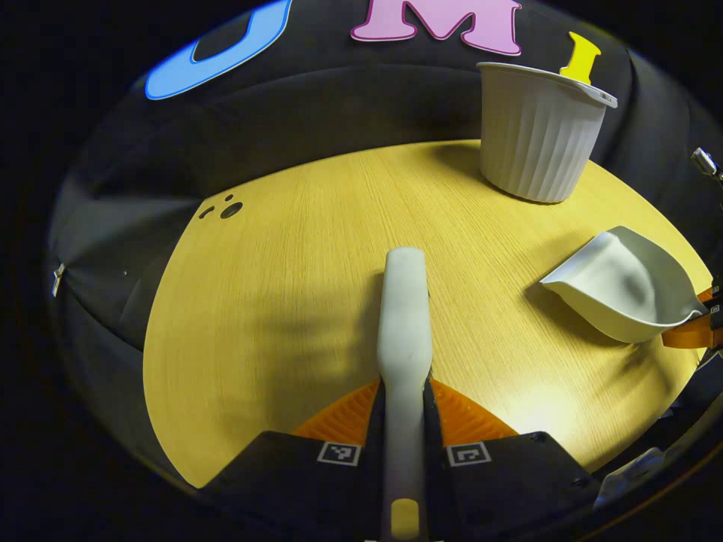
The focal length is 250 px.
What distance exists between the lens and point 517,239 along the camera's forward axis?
0.239 meters

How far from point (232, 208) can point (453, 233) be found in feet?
1.298

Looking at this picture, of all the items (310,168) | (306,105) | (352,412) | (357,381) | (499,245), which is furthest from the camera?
(310,168)

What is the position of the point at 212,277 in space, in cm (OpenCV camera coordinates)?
(-20.8, 0.9, 28.9)

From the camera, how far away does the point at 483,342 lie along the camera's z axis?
17.6 centimetres

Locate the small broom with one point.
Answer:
(403, 316)

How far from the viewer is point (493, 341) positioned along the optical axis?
0.174 meters

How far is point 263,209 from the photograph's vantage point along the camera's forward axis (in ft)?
1.226

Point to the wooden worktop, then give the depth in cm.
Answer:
(281,301), 24.1 cm

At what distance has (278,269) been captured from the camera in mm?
273

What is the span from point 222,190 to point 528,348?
0.635 metres

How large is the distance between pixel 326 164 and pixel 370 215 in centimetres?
23.4

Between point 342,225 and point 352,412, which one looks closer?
point 352,412

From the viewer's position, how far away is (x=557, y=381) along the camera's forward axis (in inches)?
5.30

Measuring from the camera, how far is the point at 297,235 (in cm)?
30.8

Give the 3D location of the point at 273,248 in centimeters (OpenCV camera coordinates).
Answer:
(-11.7, -3.4, 30.1)

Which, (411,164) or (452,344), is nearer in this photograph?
(452,344)

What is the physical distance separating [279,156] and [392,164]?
238mm

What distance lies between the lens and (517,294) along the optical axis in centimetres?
19.5
